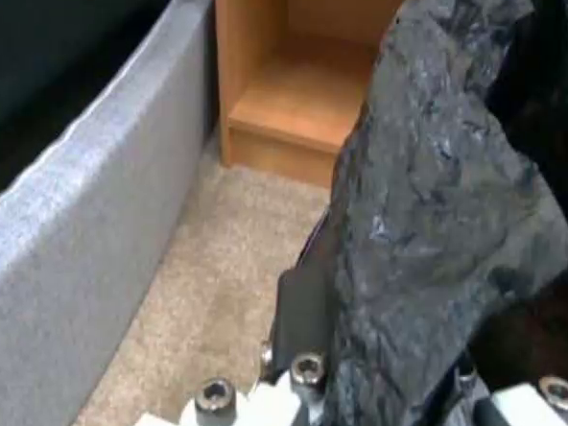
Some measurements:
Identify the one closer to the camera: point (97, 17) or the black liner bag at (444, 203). the black liner bag at (444, 203)
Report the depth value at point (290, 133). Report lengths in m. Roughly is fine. 0.71 m
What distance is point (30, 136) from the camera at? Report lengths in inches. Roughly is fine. 17 in
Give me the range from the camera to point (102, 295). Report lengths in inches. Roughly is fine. 19 in
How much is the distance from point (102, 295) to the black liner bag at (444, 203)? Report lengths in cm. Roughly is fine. 44 cm
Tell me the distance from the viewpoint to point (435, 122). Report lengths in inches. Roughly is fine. 5 in
